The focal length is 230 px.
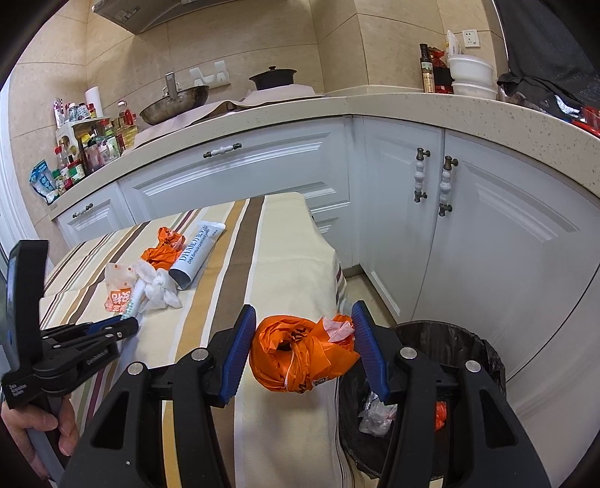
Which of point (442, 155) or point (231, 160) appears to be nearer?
point (442, 155)

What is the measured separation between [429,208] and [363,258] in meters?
0.523

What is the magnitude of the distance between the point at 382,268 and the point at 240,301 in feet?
2.149

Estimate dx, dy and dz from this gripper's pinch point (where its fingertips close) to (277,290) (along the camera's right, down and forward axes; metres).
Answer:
(-0.026, 0.000, 0.088)

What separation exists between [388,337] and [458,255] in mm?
398

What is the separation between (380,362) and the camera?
0.071 metres

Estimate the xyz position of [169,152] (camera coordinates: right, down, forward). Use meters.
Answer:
(-0.397, -0.295, 0.552)

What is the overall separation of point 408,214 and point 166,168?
0.705 metres

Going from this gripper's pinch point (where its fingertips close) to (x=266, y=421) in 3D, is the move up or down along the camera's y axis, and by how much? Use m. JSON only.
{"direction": "down", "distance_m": 0.073}

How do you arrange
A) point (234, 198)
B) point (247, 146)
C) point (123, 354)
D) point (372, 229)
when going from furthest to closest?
point (372, 229) → point (234, 198) → point (247, 146) → point (123, 354)

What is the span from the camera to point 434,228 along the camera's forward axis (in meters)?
0.437

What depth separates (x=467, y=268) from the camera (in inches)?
14.11

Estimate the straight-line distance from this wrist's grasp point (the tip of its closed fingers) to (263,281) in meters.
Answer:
0.111

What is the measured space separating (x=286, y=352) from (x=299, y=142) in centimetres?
67.1

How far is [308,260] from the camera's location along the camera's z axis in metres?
0.250

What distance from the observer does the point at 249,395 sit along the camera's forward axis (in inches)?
5.35

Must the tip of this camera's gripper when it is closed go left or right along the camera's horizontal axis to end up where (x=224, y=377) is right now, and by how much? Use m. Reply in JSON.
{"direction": "left", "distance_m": 0.028}

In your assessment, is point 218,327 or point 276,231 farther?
point 276,231

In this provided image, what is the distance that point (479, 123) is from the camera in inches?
8.34

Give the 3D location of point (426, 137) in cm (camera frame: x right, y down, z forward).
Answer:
(24.1, -22.5, 36.5)

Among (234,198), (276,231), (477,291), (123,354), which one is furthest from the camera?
(234,198)

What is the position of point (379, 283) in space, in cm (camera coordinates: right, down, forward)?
(28.5, 11.3, 82.2)

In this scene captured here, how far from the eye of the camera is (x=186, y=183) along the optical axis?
2.065 ft

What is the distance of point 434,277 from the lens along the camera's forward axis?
0.476 meters

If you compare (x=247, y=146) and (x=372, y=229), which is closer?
(x=247, y=146)

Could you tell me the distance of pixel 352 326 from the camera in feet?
0.369

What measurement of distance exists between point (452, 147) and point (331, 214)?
54.3 cm
